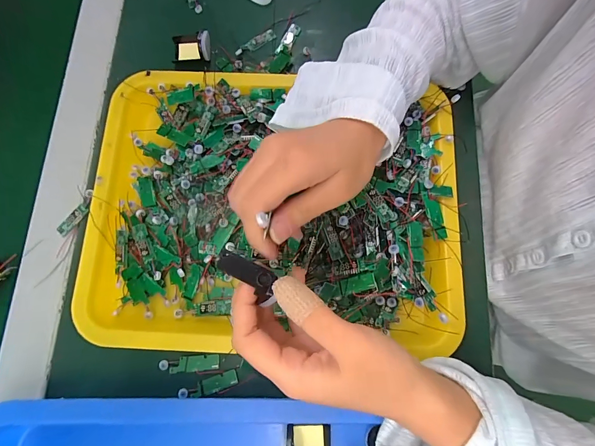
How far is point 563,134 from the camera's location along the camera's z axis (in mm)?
219

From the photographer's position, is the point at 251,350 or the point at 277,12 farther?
the point at 277,12

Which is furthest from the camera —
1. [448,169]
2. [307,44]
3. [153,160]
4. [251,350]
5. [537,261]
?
[307,44]

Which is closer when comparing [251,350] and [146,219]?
[251,350]

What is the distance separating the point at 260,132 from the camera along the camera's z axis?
0.305m

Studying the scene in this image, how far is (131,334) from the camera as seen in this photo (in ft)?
0.885

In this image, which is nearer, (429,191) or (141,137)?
(429,191)

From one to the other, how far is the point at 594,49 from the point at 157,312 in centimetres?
37.2

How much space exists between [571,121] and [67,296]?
1.424ft

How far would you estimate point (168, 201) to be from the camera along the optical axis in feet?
1.000

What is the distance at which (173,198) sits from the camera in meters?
0.306

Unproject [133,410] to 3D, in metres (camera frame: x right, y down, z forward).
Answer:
(-0.125, 0.143, 0.247)

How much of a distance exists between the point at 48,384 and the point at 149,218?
169 mm

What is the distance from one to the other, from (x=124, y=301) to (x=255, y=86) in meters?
0.241

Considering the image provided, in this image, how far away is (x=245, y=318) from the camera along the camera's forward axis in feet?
0.599

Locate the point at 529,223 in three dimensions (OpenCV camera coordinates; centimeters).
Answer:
(18.4, 0.0, 25.6)

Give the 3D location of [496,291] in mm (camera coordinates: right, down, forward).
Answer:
(187, 64, 302)

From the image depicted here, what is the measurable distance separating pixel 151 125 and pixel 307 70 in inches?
6.72

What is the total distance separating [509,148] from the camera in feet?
0.865

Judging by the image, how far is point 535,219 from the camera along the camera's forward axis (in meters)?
0.248

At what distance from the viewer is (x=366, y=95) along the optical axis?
22.8cm

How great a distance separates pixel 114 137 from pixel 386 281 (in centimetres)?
28.6

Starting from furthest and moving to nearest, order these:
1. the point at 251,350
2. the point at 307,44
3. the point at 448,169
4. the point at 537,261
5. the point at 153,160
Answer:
1. the point at 307,44
2. the point at 153,160
3. the point at 448,169
4. the point at 537,261
5. the point at 251,350
